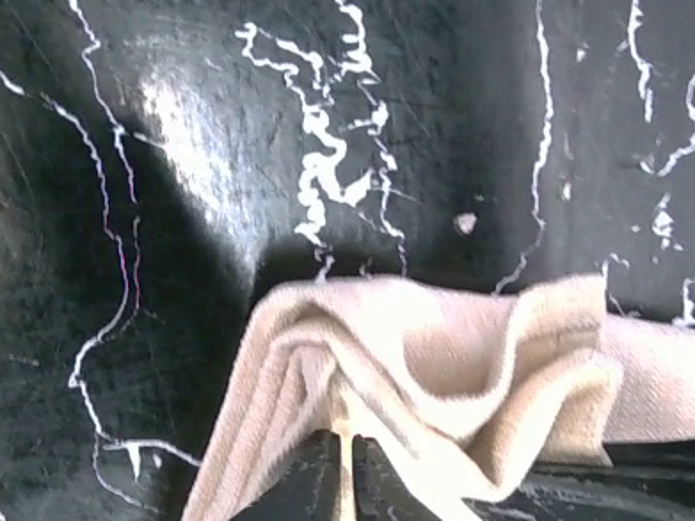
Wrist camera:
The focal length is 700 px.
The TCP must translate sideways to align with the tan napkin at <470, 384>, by 2.6 cm right.
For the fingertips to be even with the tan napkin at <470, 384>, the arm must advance 1.2 cm.
